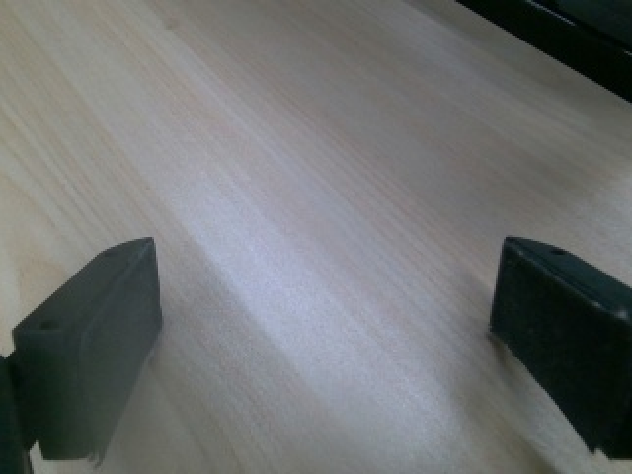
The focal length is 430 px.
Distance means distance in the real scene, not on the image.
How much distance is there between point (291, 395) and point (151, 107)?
98 mm

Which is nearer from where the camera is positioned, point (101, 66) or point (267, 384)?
point (267, 384)

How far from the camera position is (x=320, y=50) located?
0.149 m

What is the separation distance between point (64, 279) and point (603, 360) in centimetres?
11.3

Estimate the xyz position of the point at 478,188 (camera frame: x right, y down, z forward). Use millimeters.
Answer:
(45, -14, 123)

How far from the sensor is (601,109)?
140mm

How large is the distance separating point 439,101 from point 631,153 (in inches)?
2.25

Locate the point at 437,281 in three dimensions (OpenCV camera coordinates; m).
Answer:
(0.030, 0.011, 0.109)

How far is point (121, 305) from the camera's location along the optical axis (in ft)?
0.229

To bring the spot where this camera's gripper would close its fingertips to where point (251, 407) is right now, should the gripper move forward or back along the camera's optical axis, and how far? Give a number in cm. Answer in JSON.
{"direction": "back", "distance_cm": 2.0}

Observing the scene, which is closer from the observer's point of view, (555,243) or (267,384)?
(267,384)

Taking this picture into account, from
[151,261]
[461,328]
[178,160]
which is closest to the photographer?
[151,261]

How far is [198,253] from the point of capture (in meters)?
0.110

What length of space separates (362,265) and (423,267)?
0.015m

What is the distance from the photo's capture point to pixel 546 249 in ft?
0.272

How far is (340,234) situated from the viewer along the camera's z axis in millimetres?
114

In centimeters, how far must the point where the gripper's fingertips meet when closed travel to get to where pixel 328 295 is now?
1.0

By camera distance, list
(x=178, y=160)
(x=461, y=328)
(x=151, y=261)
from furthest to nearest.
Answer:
(x=178, y=160)
(x=461, y=328)
(x=151, y=261)

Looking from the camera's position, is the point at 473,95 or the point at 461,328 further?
the point at 473,95

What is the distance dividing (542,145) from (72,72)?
0.504 ft

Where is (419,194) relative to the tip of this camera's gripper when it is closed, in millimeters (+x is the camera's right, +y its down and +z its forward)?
(27, -18, 9)

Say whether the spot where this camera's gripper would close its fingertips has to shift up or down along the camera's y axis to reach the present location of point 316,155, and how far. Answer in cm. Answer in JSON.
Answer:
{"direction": "up", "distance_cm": 3.1}

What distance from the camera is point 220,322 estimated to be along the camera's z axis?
0.333 feet

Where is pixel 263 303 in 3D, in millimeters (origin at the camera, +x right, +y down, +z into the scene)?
(-13, 16, 104)

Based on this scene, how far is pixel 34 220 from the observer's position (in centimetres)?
11.3

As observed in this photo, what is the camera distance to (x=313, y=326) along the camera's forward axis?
102 millimetres
